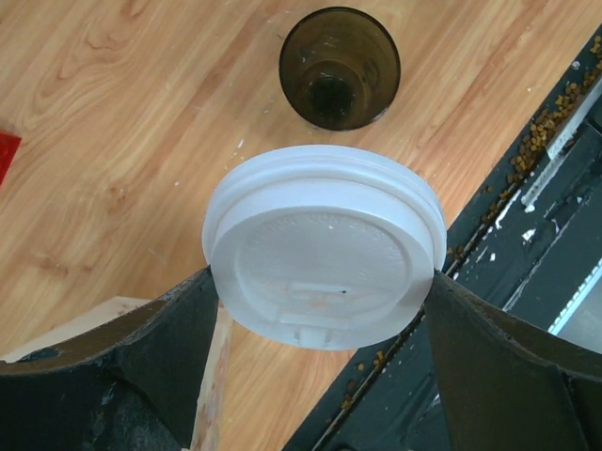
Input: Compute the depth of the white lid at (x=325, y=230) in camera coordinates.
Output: 12 centimeters
